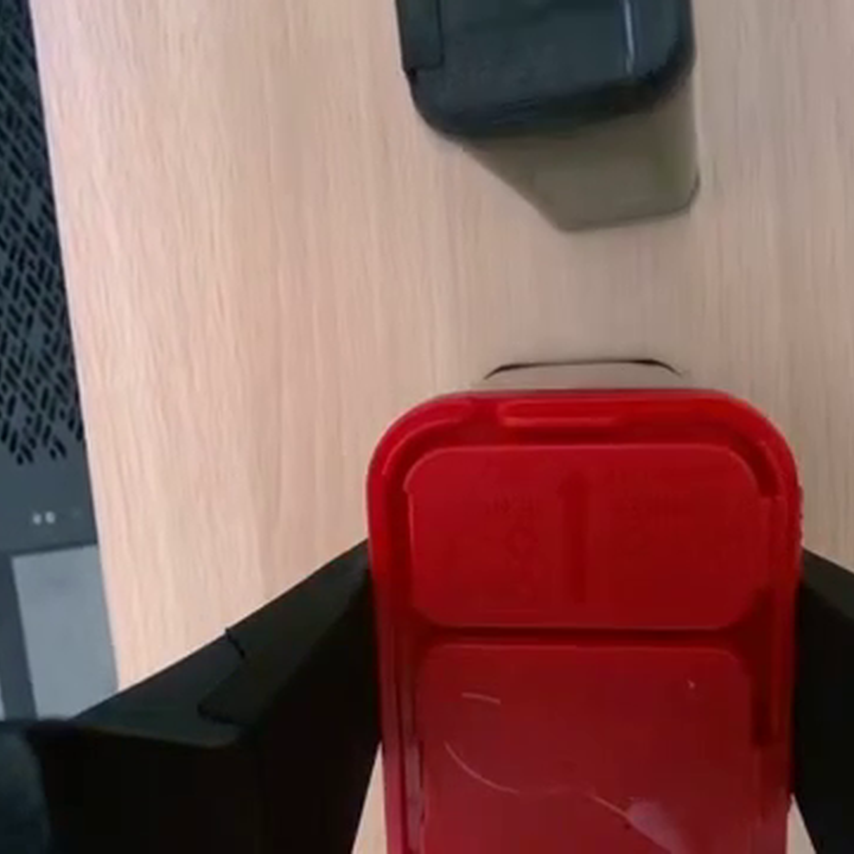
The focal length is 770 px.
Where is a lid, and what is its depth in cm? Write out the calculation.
Position in the image: (525, 67)
Opposite edges: (404, 68), (689, 68)
Size in the image = 689 - 404 = 285 px
Actual size ≈ 3.1 cm
Depth = focal length · actual size / size in the image = 770 · 3.1 / 285 = 8.4 cm
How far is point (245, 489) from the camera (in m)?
0.188
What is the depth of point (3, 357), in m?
0.549
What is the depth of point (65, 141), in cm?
18.8
